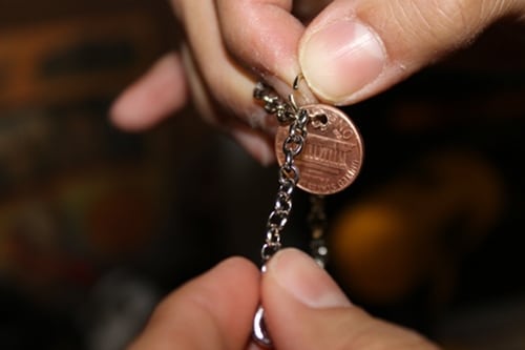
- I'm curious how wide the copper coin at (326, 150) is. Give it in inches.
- 0.7 in
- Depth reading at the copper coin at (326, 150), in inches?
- 10.0 in
